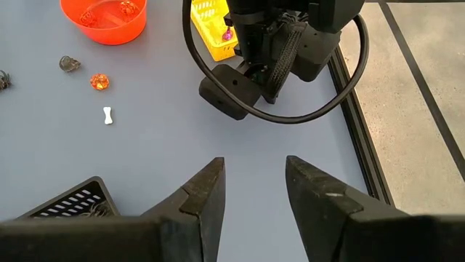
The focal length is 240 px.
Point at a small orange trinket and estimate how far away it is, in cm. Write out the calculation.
Position in the image: (99, 79)
Edges: (90, 81), (109, 81)
Apparent size = 109 - 90 = 19 px
True size ≈ 2.5 cm
Distance from the camera = focal length * true size / apparent size = 240 * 2.5 / 19 = 31.6 cm
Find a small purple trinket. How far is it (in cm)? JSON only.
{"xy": [228, 35], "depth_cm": 38.5}
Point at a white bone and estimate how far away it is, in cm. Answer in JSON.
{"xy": [107, 109], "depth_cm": 32.8}
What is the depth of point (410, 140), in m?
1.325
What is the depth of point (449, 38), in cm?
168.7
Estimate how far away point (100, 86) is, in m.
0.336
